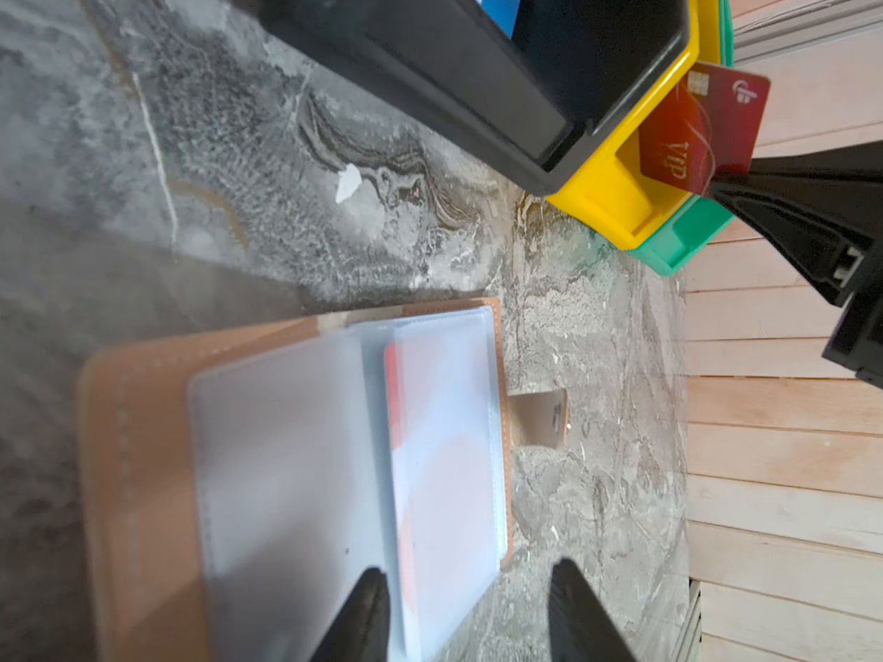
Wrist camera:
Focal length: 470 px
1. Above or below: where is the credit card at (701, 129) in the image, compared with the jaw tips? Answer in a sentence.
In the image, the credit card at (701, 129) is above the jaw tips.
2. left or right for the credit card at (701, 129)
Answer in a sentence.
That's right.
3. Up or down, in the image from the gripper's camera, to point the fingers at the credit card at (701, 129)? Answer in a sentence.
Nudge it up.
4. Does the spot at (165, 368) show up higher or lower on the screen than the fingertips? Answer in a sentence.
The spot at (165, 368) is higher in the photo.
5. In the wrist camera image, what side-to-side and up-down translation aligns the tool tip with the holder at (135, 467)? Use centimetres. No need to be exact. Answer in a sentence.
Shift it 6 centimetres to the left and 3 centimetres up.
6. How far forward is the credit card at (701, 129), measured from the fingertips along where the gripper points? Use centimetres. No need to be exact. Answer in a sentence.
It's 16 centimetres.
